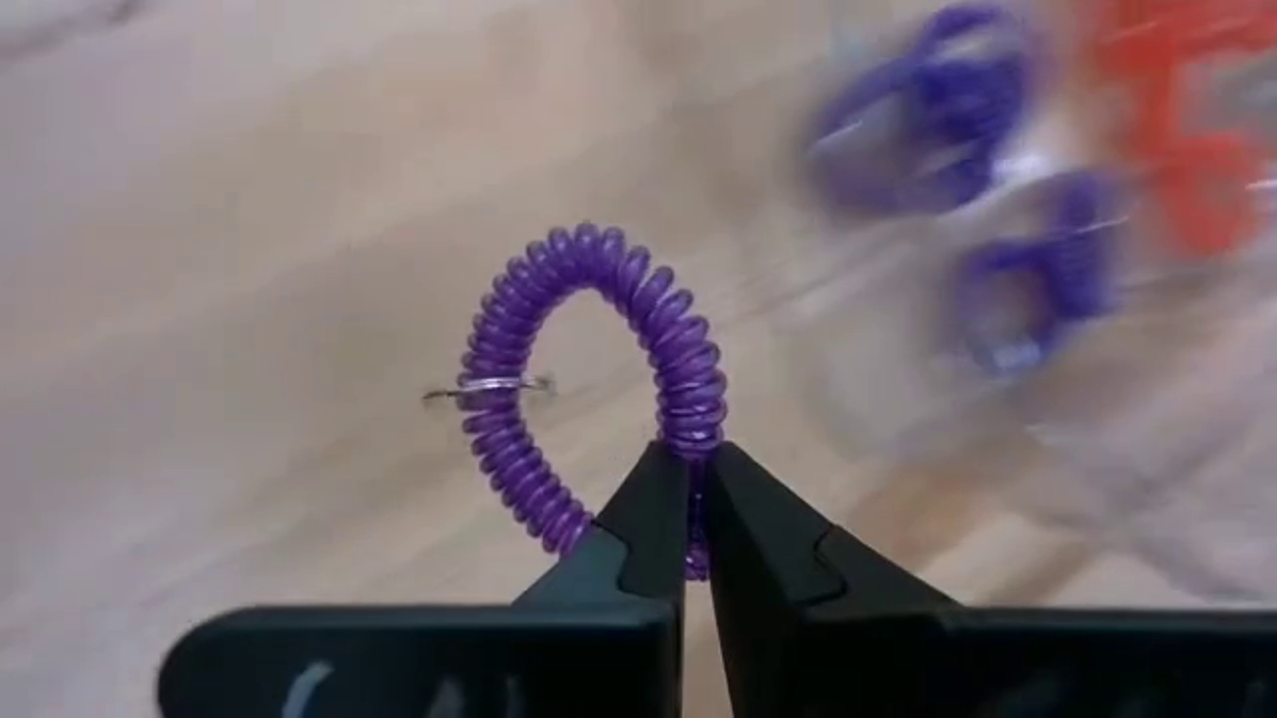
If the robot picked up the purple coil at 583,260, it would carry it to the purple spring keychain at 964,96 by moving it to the right in the frame.
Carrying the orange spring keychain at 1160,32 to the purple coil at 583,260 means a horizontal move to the left in the frame.
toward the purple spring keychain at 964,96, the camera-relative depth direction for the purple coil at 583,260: farther
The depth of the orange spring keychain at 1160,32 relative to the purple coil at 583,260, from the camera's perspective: farther.
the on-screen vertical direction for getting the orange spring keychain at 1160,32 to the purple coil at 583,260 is down
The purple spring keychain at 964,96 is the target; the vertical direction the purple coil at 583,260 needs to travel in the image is up.
